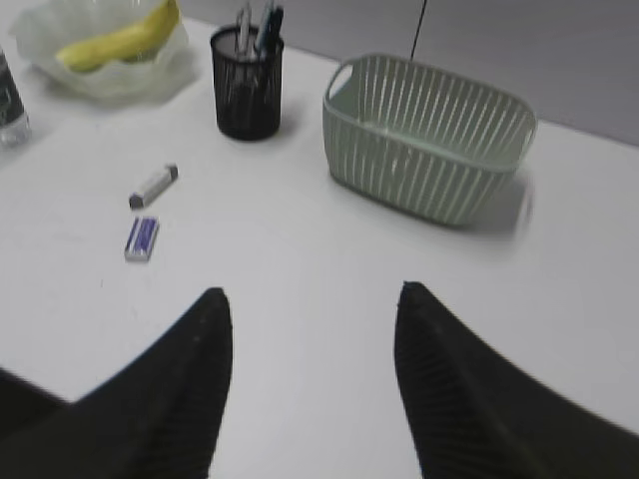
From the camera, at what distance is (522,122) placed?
525 millimetres

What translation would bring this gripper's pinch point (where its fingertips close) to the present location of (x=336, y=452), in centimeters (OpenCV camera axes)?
(1.2, 13.8, 22.7)

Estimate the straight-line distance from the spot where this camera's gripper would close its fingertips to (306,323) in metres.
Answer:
0.303

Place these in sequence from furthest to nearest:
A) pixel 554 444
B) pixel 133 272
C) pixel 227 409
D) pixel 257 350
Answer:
1. pixel 133 272
2. pixel 257 350
3. pixel 227 409
4. pixel 554 444

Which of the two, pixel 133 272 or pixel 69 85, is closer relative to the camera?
pixel 133 272

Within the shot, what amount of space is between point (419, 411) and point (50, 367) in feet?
1.185

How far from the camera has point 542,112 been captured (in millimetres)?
663

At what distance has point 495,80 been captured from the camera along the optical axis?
2.165 feet

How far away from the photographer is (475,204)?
1.564 ft

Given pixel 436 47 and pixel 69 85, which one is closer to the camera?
pixel 69 85

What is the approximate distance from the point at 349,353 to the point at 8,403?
10.39 inches

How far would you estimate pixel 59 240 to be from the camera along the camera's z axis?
1.504 ft

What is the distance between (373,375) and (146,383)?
33.5 centimetres

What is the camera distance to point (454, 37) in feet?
2.117

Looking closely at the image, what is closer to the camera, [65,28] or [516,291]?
[516,291]

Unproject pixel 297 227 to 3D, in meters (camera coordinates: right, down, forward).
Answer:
(-0.025, 0.006, 0.497)

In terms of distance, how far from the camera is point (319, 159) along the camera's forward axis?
57.3 cm

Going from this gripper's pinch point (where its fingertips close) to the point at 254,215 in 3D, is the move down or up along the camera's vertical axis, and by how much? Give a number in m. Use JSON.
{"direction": "up", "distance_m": 0.032}

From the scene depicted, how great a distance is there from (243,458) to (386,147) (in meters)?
0.291

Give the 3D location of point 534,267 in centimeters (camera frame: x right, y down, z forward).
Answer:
(21.0, 4.6, 48.5)

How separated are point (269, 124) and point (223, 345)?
498 mm

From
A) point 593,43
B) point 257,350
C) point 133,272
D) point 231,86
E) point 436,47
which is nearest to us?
point 257,350

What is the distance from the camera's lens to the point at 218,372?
4.10 inches

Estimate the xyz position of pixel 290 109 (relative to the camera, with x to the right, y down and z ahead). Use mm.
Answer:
(-41, -146, 639)

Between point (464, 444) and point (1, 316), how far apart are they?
1.418ft

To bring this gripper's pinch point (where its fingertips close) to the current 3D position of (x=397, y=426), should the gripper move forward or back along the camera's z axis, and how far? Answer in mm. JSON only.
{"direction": "forward", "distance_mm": 243}

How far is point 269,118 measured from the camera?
0.578 metres
